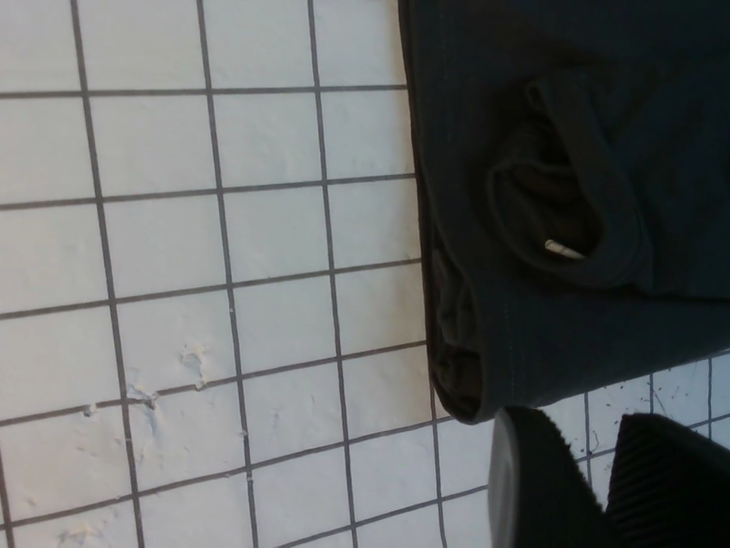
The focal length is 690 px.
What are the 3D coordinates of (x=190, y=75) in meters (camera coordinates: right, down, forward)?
(-0.069, -0.078, 0.270)

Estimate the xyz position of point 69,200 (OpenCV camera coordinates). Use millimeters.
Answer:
(-111, -28, 254)

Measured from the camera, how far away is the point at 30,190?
24.8 centimetres

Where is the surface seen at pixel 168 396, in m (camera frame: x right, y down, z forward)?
(-0.080, 0.050, 0.276)

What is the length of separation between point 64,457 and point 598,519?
0.755 feet

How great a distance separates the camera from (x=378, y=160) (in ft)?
1.015

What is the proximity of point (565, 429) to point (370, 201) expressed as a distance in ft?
0.552

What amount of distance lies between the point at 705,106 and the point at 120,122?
27.1 cm

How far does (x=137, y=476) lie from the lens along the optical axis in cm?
27.2

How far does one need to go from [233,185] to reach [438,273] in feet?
0.327

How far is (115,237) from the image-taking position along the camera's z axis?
0.860 ft

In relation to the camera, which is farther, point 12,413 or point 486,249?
point 486,249

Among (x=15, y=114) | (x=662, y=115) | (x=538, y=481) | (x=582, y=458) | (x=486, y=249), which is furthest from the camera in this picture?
(x=582, y=458)

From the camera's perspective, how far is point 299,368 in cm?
30.0

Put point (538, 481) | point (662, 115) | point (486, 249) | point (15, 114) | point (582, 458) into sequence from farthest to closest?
point (582, 458), point (662, 115), point (486, 249), point (15, 114), point (538, 481)

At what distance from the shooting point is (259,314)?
0.952 ft

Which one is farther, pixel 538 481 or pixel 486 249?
pixel 486 249

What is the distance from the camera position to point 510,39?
0.321 metres

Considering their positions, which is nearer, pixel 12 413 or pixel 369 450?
pixel 12 413

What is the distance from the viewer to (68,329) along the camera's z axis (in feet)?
0.842

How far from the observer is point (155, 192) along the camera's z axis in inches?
10.53

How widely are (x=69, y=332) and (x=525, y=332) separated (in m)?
0.186

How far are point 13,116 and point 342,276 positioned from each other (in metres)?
0.145
